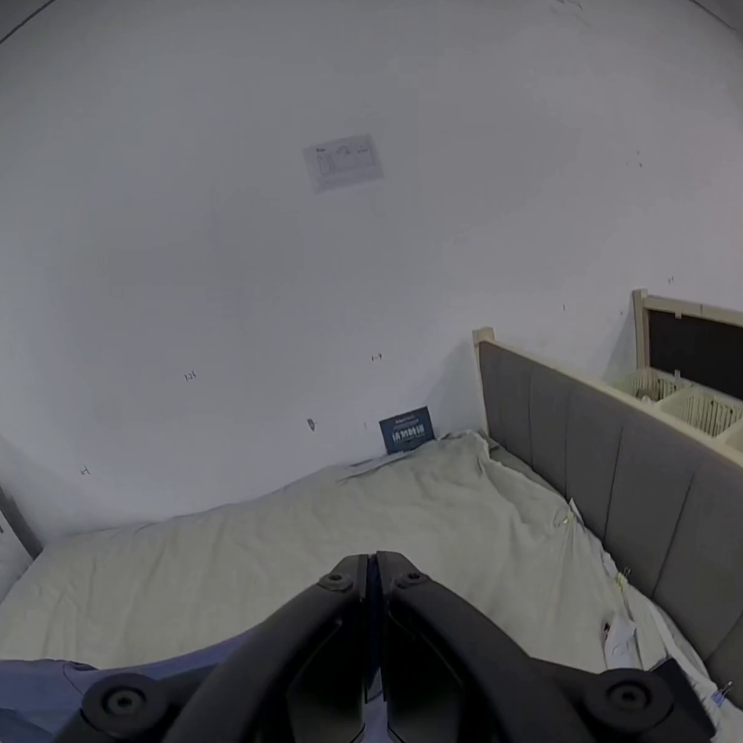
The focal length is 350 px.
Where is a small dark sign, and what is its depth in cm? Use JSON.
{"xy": [405, 432], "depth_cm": 122.9}
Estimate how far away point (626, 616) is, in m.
0.397
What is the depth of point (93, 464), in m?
1.067
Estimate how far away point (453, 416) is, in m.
1.240
